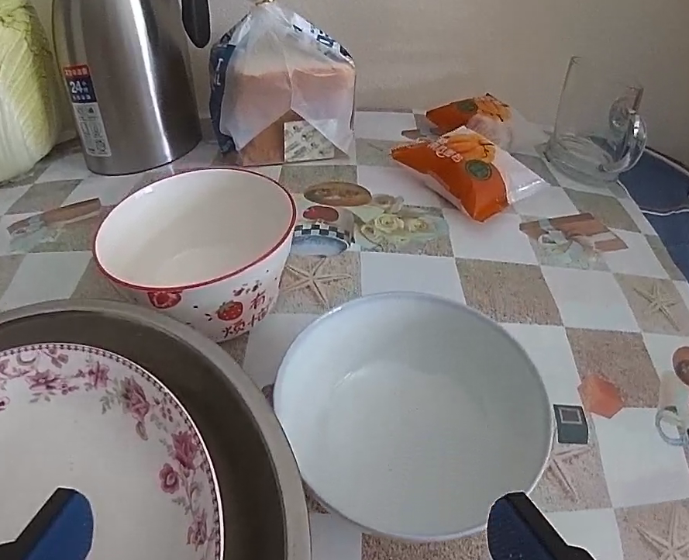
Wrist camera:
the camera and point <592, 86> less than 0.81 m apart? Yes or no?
Yes
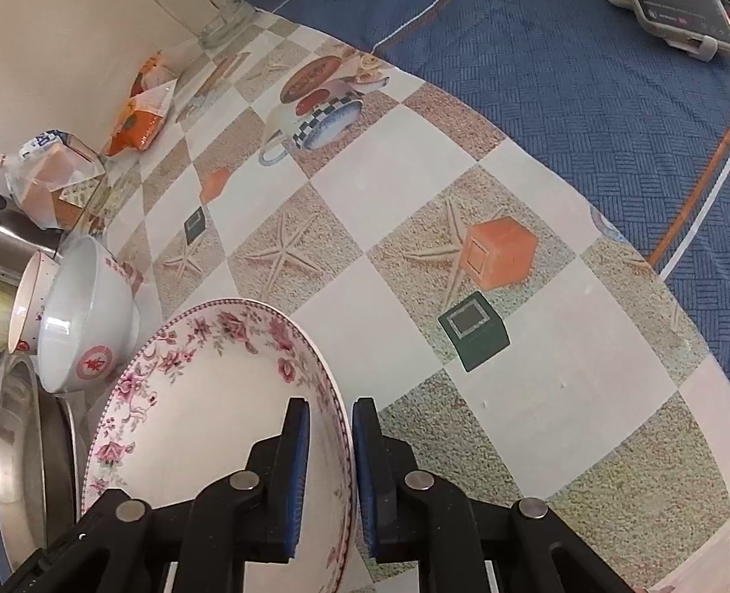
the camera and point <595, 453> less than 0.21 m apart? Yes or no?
Yes
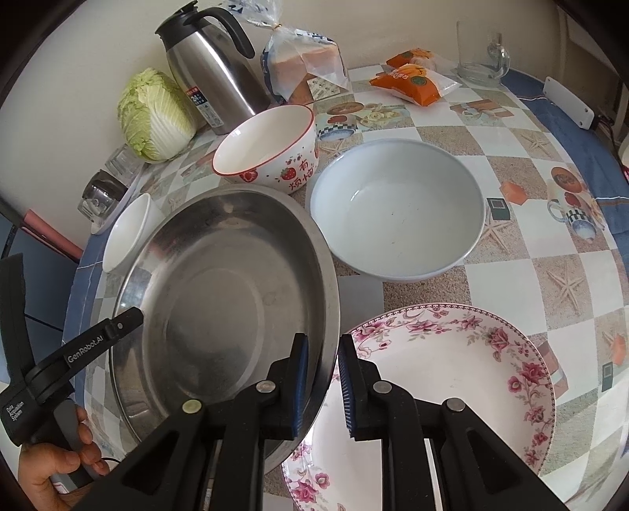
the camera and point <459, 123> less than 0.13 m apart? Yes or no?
No
